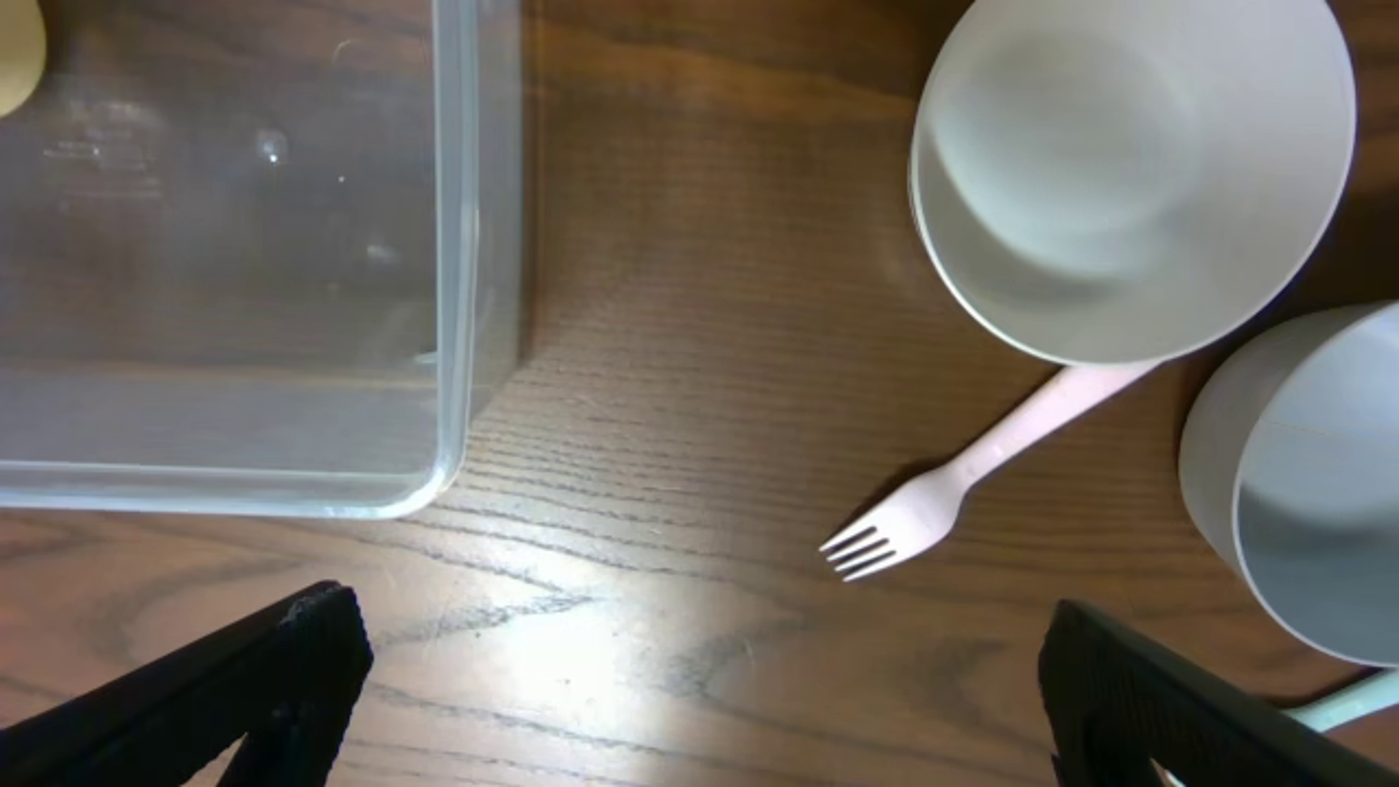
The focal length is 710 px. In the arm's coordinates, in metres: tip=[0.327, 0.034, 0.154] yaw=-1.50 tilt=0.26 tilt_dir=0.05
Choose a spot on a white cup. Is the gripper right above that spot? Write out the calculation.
White cup: at (1290, 440)
Where the gripper would land: (694, 409)
Offset right in the image: about 0.218 m
Offset up in the image: about -0.010 m
Image right, in the arm's axes = (cos(yaw), sin(yaw)) = (cos(-1.50), sin(-1.50)) = (0.071, -0.997)
Image up, in the arm's axes = (-sin(yaw), cos(yaw)) = (0.997, 0.071)
Move = offset right * image right + offset up * image up = 0.218 * (0.071, -0.997) + (-0.010) * (0.997, 0.071) = (0.006, -0.218) m
New position = tip + move = (0.327, 0.034) + (0.006, -0.218) = (0.333, -0.184) m
Distance to move = sqrt(0.006^2 + (-0.218)^2) = 0.218 m
Lined up (within 0.02 m)? 0.218 >= 0.02, so no
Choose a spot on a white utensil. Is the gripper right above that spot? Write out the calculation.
White utensil: at (906, 523)
Where the gripper would land: (694, 409)
Offset right in the image: about 0.077 m
Offset up in the image: about -0.041 m
Image right, in the arm's axes = (cos(yaw), sin(yaw)) = (cos(-1.50), sin(-1.50)) = (0.071, -0.997)
Image up, in the arm's axes = (-sin(yaw), cos(yaw)) = (0.997, 0.071)
Move = offset right * image right + offset up * image up = 0.077 * (0.071, -0.997) + (-0.041) * (0.997, 0.071) = (-0.035, -0.080) m
New position = tip + move = (0.327, 0.034) + (-0.035, -0.080) = (0.292, -0.046) m
Distance to move = sqrt((-0.035)^2 + (-0.080)^2) = 0.087 m
Lined up (within 0.02 m)? 0.087 >= 0.02, so no
